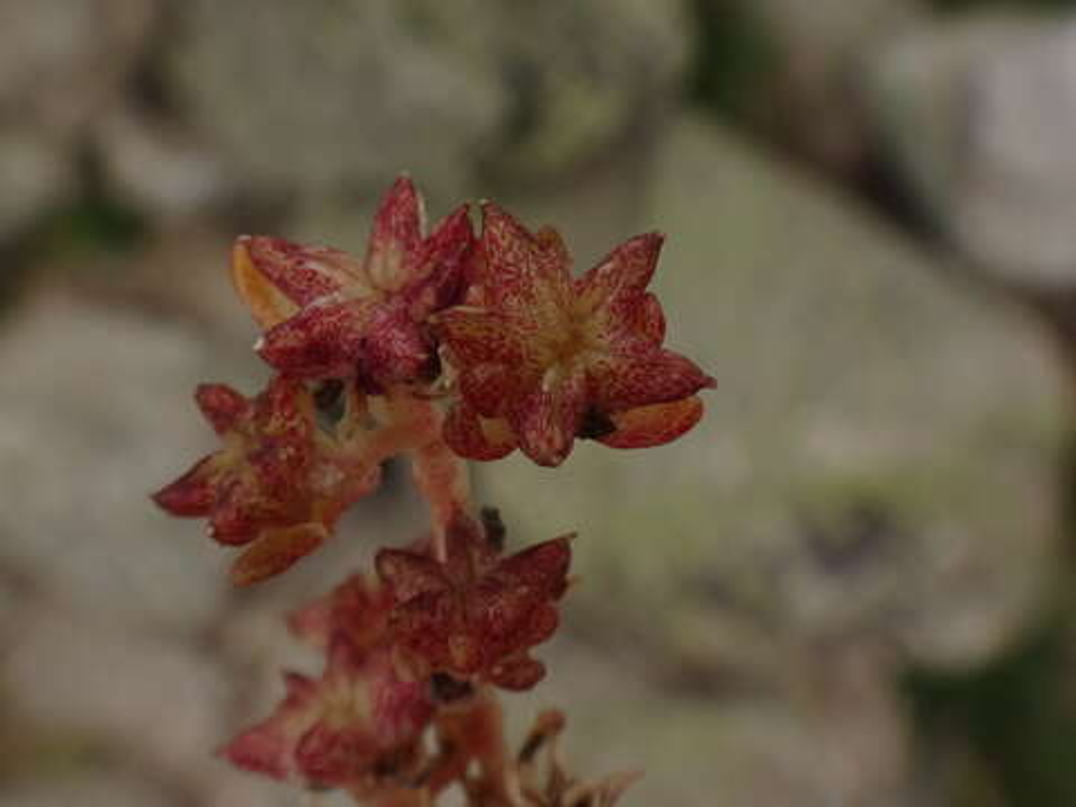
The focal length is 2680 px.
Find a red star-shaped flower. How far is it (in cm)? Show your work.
Position in the image: (563, 350)
Edge pixels: (453, 308), (700, 413)
Size in pixels = √((700 - 453)² + (413 - 308)²) = 268 px
Physical size ≈ 1.0 cm
Depth = focal length × physical size / size in pixels = 2680 × 1.0 / 268 = 10.0 cm
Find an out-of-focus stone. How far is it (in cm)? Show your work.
Position in the image: (810, 444)
Edge pixels: (747, 149), (841, 642)
Size in pixels = √((841 - 747)² + (642 - 149)²) = 502 px
Physical size ≈ 5.6 cm
Depth = focal length × physical size / size in pixels = 2680 × 5.6 / 502 = 29.9 cm
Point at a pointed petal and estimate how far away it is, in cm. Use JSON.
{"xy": [305, 270], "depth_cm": 10.5}
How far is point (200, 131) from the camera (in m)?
0.320
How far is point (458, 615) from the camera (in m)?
0.106
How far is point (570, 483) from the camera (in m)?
0.299
